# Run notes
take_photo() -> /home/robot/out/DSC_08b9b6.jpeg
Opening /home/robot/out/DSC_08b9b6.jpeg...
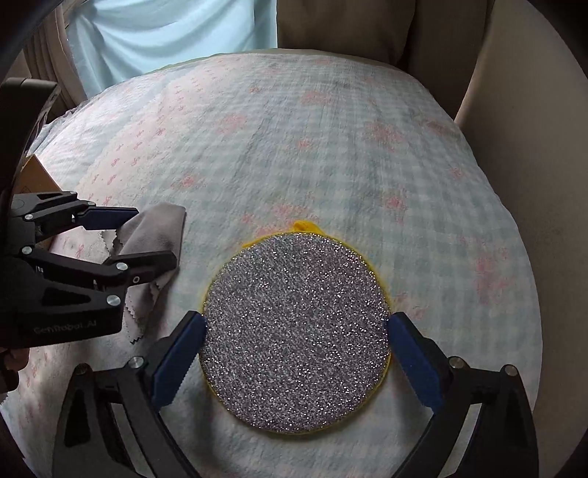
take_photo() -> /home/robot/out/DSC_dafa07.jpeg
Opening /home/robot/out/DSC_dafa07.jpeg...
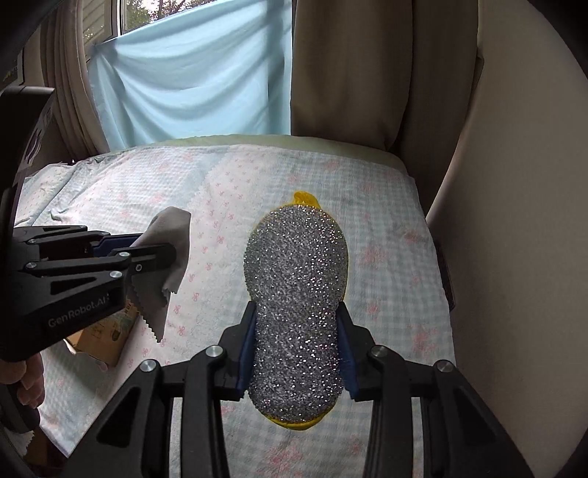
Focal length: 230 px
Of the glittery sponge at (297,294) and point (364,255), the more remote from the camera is point (364,255).
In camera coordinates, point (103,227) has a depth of four hundred thirty-two millimetres.
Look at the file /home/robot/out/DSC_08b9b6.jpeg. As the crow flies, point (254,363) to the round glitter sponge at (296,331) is twenty-five millimetres.
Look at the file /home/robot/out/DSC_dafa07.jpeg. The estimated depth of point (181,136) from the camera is nine hundred fifty-nine millimetres.
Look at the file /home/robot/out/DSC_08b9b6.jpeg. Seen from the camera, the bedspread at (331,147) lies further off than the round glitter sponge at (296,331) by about eighty-seven millimetres.
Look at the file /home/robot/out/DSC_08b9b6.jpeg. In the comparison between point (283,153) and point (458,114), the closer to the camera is point (283,153).
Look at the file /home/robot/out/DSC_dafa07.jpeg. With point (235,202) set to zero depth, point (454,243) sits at eighty-five millimetres.
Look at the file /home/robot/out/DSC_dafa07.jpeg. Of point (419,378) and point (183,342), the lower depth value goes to point (419,378).
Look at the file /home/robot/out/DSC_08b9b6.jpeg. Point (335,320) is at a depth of one hundred four millimetres.
